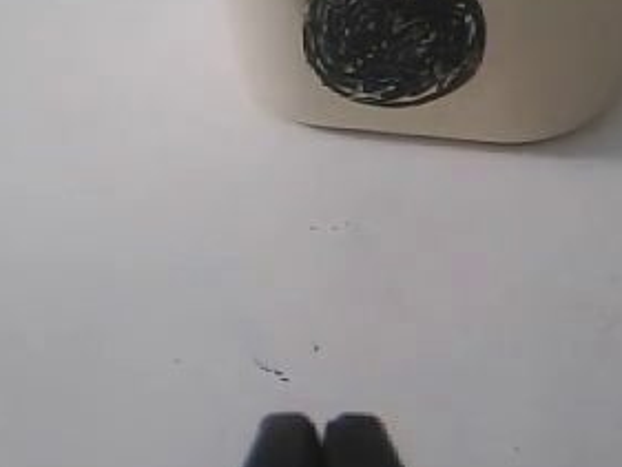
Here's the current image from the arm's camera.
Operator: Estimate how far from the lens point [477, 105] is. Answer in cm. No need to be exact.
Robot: 40
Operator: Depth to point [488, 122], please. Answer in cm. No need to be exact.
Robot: 41
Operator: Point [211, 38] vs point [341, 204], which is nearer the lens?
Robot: point [341, 204]
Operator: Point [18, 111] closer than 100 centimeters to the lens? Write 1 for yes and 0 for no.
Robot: 1
